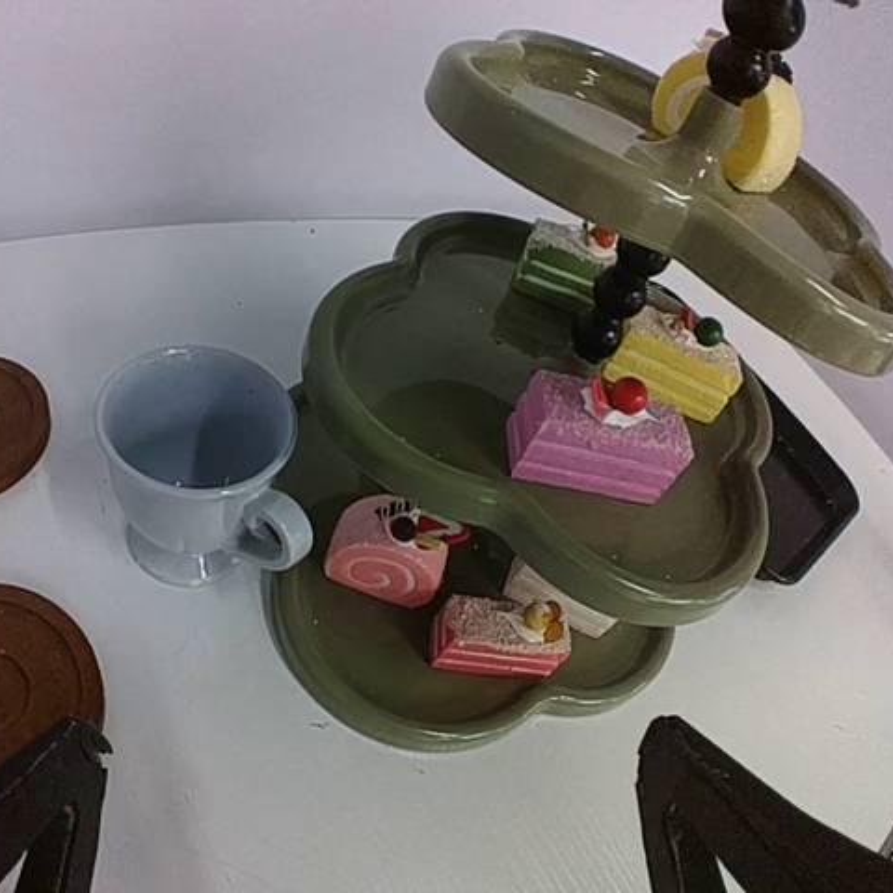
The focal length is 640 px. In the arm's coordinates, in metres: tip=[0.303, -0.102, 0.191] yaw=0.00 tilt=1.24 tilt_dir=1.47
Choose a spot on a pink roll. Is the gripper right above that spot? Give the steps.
Pink roll: at (387, 553)
Where the gripper would land: (255, 865)
Offset right in the picture ≈ 0.046 m
Offset up in the picture ≈ 0.144 m
Picture right, in the arm's axes = (cos(yaw), sin(yaw)) = (cos(0.00), sin(0.00)) = (1.000, 0.000)
Picture up, in the arm's axes = (-sin(yaw), cos(yaw)) = (0.000, 1.000)
Move = offset right × picture right + offset up × picture up = 0.046 × (1.000, 0.000) + 0.144 × (0.000, 1.000) = (0.046, 0.144) m
Goal = tip + move = (0.303, -0.102) + (0.046, 0.144) = (0.349, 0.042) m
Length of the move = √(0.046² + 0.144²) = 0.151 m
Lined up (within 0.02 m)? 0.151 ≥ 0.02, so no
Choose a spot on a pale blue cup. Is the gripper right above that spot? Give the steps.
Pale blue cup: at (196, 456)
Where the gripper would land: (255, 865)
Offset right in the picture ≈ -0.053 m
Offset up in the picture ≈ 0.185 m
Picture right, in the arm's axes = (cos(yaw), sin(yaw)) = (cos(0.00), sin(0.00)) = (1.000, 0.000)
Picture up, in the arm's axes = (-sin(yaw), cos(yaw)) = (0.000, 1.000)
Move = offset right × picture right + offset up × picture up = -0.053 × (1.000, 0.000) + 0.185 × (0.000, 1.000) = (-0.053, 0.185) m
Goal = tip + move = (0.303, -0.102) + (-0.053, 0.185) = (0.250, 0.083) m
Length of the move = √((-0.053)² + 0.185²) = 0.192 m
Lined up (within 0.02 m)? 0.192 ≥ 0.02, so no
